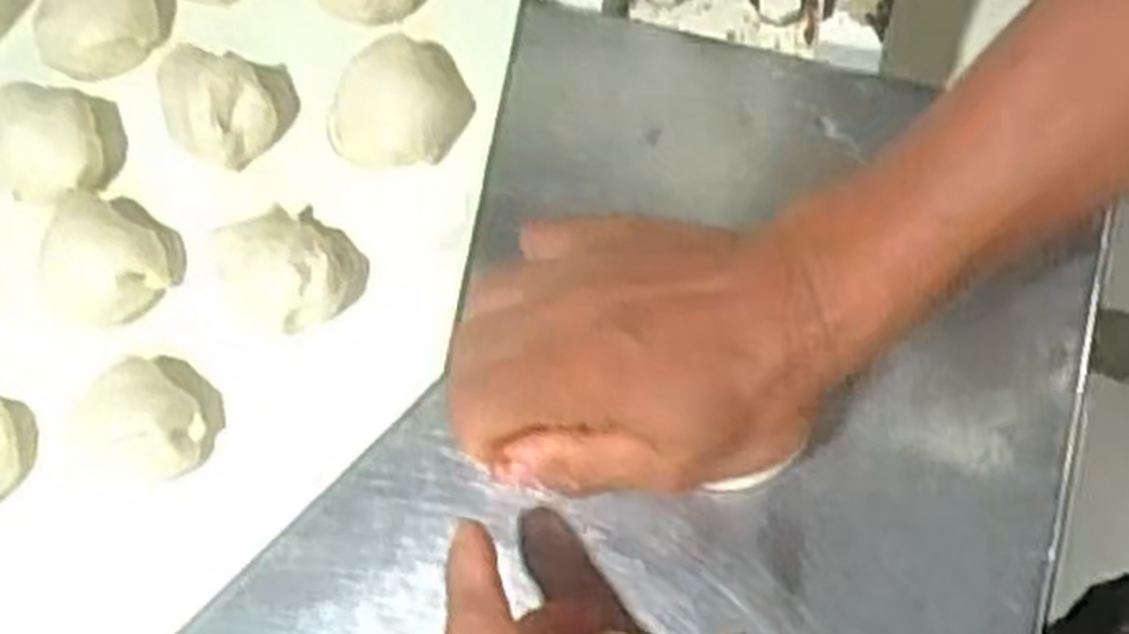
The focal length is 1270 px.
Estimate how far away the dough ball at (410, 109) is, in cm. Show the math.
Edges: (331, 103), (475, 103)
Actual size: about 5.5 cm
Size in the image = 475 - 331 = 144 px
Distance = focal length * actual size / size in the image = 1270 * 5.5 / 144 = 48.5 cm
